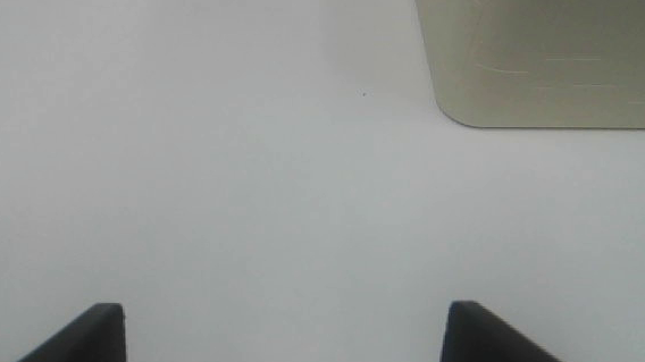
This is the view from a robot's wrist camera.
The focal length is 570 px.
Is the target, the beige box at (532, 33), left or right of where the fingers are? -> right
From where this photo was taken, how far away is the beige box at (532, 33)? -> 33.1 centimetres
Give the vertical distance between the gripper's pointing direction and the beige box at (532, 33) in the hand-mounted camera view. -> up: 4.2 centimetres
